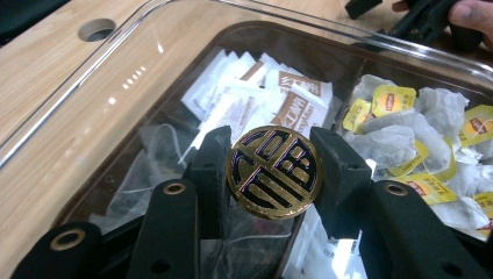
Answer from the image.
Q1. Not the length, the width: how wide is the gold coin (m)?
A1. roughly 0.036 m

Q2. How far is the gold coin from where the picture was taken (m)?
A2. Somewhere near 0.092 m.

